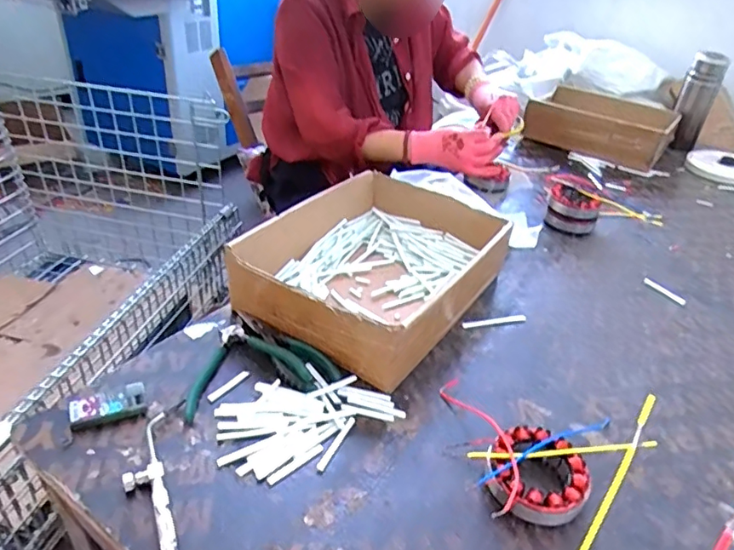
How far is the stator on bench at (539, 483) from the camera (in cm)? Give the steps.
Endpoints: (485, 483), (592, 483)
Actual span: about 9.5 cm
Apparent span = 592 - 485 = 107 px
Focal length: about 540 px
Depth = focal length * actual span / apparent span = 540 * 9.5 / 107 = 47.9 cm
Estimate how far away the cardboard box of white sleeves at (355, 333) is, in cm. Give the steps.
Endpoints: (236, 237), (436, 346)
Actual span: about 29.8 cm
Apparent span = sqrt((436 - 236)^2 + (346 - 237)^2) = 228 px
Depth = focal length * actual span / apparent span = 540 * 29.8 / 228 = 70.6 cm
